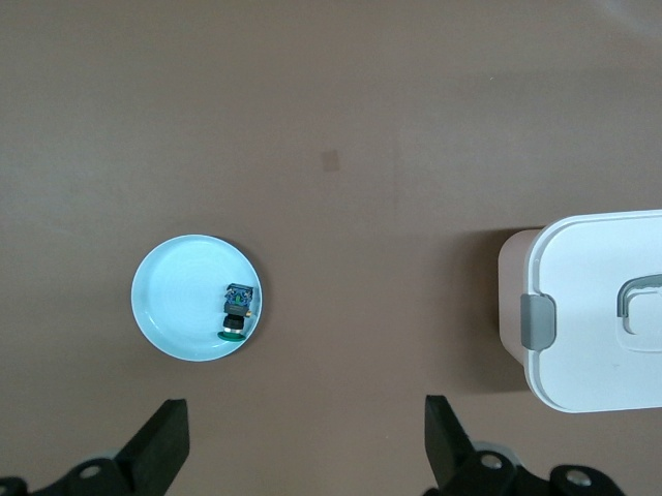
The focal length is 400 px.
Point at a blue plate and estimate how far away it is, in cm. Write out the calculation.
Location: (170, 311)
Edges: (130, 298), (263, 298)
Size in pixels = 263 - 130 = 133 px
Actual size ≈ 18.8 cm
Depth = focal length · actual size / size in pixels = 400 · 18.8 / 133 = 56.5 cm
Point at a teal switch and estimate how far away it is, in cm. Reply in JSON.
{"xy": [236, 308], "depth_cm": 56.2}
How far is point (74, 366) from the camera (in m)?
0.59
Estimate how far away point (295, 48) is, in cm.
56.4
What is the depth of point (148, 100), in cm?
56.1
